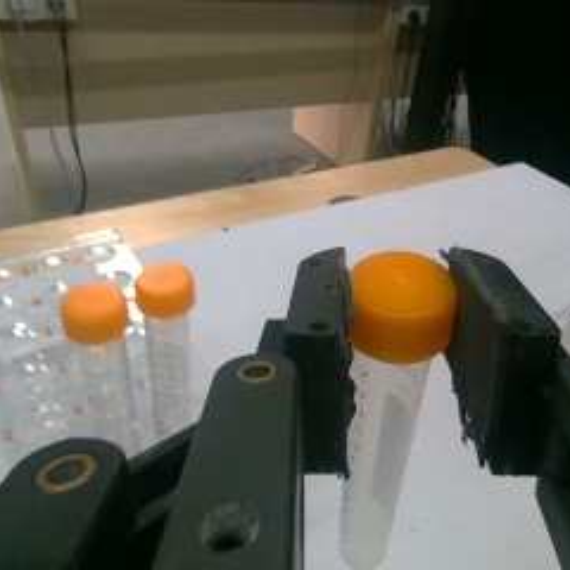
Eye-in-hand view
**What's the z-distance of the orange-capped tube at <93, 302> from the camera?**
The orange-capped tube at <93, 302> sits 17.1 cm from the camera.

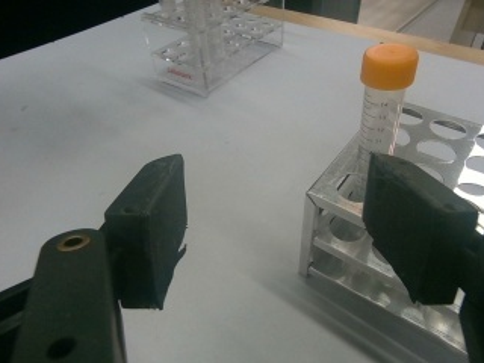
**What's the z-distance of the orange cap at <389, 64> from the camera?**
The orange cap at <389, 64> sits 12.5 cm from the camera.

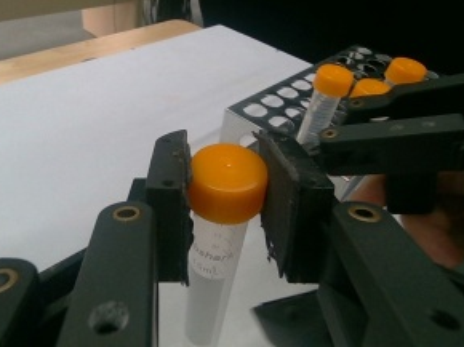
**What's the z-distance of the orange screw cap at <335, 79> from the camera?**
The orange screw cap at <335, 79> sits 20.2 cm from the camera.

